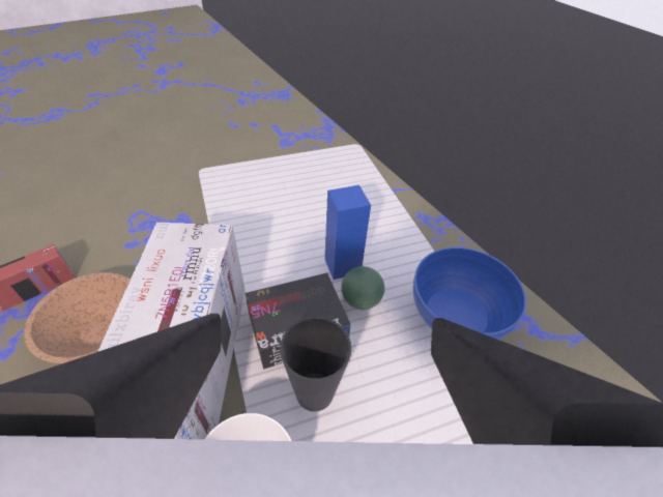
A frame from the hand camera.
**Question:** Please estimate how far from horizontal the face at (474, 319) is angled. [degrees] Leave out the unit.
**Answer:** 0

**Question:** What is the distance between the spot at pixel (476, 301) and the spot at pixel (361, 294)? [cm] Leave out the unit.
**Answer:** 11.3

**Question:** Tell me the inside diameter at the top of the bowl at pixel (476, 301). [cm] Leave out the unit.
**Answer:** 8.7

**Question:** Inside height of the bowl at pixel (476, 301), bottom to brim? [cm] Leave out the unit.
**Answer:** 3.8

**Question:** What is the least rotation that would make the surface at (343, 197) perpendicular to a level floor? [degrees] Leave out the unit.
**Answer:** 90

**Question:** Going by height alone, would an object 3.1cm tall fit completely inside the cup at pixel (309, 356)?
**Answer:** yes

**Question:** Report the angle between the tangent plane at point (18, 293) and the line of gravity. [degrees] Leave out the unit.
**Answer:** 0

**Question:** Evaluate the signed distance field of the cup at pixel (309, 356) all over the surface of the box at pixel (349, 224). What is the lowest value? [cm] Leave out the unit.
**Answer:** 8.7

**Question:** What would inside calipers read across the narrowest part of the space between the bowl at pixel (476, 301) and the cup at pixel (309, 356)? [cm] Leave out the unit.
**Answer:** 7.9

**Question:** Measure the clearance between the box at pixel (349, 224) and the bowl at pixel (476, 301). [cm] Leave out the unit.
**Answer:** 4.9

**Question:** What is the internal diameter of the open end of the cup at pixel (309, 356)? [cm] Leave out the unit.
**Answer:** 4.2

